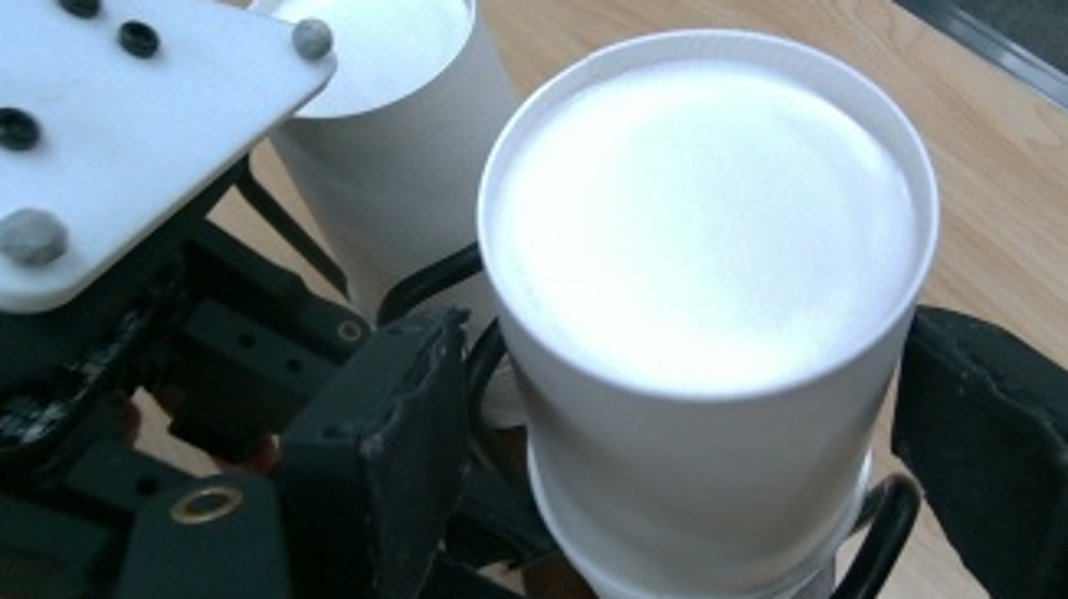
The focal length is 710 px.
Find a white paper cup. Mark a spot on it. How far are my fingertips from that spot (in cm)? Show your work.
Where the fingertips would meet: pixel (680, 358), depth ≈ 11.2 cm
White paper cup: pixel (388, 142), depth ≈ 15.4 cm
Ahead = object depth - fingertip depth = 15.4 - 11.2 = 4.2 cm
Right of the fingertips ≈ -6.0 cm
Down from the fingertips ≈ -4.4 cm
Distance = √(ahead² + right² + down²) = √(4.2² + (-6.0)² + (-4.4)²) = 8.5 cm
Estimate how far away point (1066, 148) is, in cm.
32.2
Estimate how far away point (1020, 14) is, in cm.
123.4
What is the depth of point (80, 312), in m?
0.100
